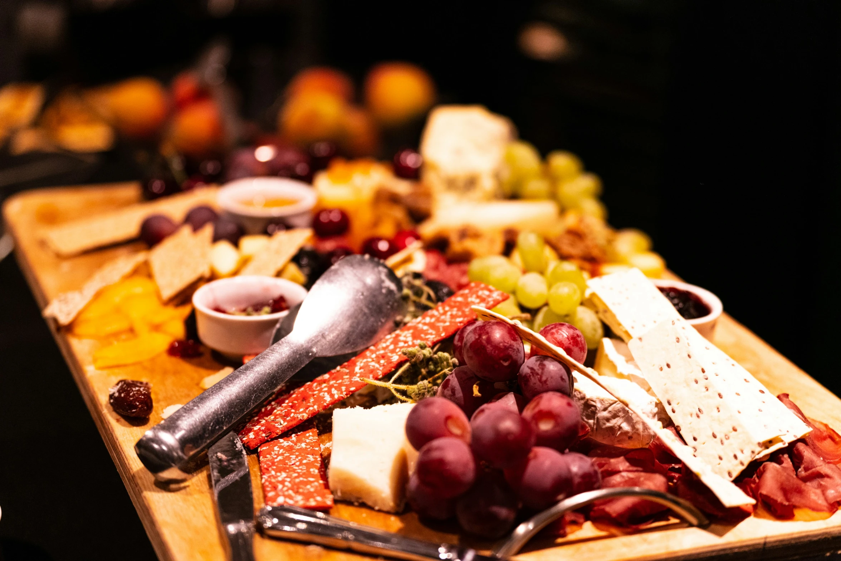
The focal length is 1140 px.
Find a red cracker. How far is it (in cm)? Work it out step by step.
Pixel: (368, 363)
Edge pixels: (242, 439), (497, 290)
Span in the image = √((497 − 242)² + (439 − 290)²) = 295 px
Real span ≈ 14.1 cm
Distance from the camera = focal length × real span ÷ span in the image = 1140 × 14.1 ÷ 295 = 54.5 cm
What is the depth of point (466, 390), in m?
0.510
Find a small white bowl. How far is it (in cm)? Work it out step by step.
Pixel: (240, 325)
Edge pixels: (197, 330), (303, 287)
Span in the image = √((303 − 197)² + (330 − 287)²) = 114 px
Real span ≈ 5.9 cm
Distance from the camera = focal length × real span ÷ span in the image = 1140 × 5.9 ÷ 114 = 59.0 cm
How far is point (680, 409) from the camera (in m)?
0.510
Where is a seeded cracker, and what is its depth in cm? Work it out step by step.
Pixel: (617, 392)
Edge pixels: (476, 306), (753, 503)
Span in the image = √((753 − 476)² + (503 − 306)²) = 340 px
Real span ≈ 14.6 cm
Distance from the camera = focal length × real span ÷ span in the image = 1140 × 14.6 ÷ 340 = 49.0 cm
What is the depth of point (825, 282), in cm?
77.4
